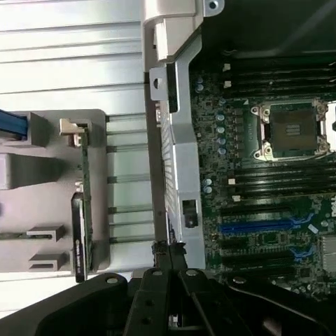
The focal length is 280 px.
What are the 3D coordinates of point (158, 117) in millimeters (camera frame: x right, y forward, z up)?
(-12, 329, 60)

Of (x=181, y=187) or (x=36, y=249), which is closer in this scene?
(x=181, y=187)

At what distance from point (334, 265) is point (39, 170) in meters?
0.373

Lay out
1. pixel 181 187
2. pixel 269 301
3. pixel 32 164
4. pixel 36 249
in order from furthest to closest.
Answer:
pixel 36 249, pixel 32 164, pixel 181 187, pixel 269 301

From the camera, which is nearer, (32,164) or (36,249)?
(32,164)

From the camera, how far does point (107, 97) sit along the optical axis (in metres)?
0.354

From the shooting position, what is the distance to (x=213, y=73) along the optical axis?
1.127ft

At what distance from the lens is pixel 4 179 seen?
0.673 ft

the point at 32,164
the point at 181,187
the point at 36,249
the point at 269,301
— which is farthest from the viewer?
the point at 36,249

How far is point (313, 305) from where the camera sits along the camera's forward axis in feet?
0.285

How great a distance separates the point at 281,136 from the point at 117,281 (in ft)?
1.009

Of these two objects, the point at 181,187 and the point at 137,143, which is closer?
the point at 181,187

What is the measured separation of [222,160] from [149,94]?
0.404ft

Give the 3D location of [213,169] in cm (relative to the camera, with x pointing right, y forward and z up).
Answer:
(5.6, 34.6, -0.1)

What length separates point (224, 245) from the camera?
348mm

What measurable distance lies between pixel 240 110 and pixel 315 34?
4.23 inches

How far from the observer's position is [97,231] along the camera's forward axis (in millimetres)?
350

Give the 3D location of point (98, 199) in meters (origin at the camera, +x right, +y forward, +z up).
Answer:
(-0.090, 0.350, -0.041)

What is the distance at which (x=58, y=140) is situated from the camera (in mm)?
345

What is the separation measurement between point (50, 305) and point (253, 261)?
315 millimetres

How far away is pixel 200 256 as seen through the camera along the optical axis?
195mm

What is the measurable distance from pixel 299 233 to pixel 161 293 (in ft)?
1.042

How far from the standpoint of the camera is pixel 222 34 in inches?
10.94
